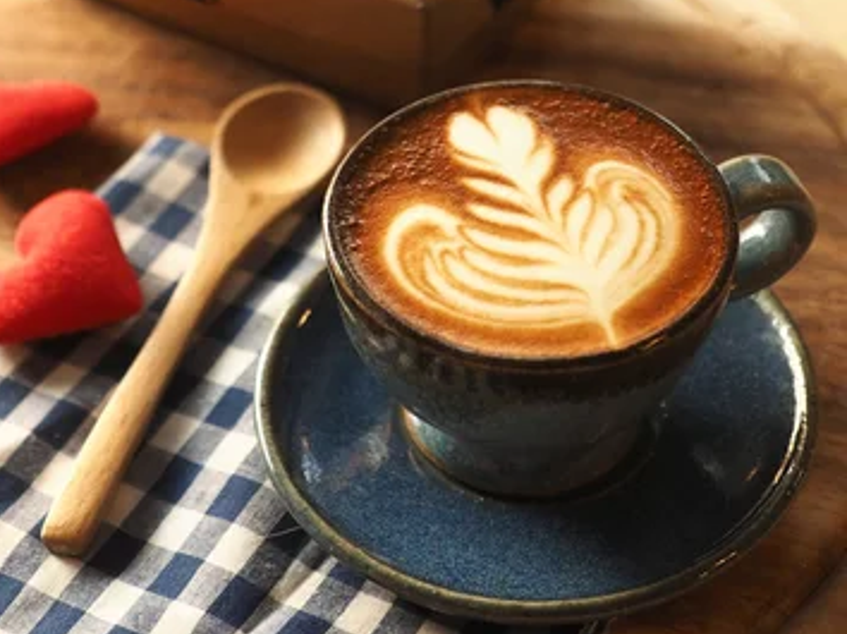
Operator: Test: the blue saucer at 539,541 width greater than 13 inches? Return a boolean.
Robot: False
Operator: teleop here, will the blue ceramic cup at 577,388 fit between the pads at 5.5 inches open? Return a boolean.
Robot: True
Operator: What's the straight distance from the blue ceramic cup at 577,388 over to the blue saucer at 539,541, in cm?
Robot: Roughly 5.0 centimeters in a straight line.
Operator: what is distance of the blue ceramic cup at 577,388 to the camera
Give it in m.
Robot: 0.650 meters.
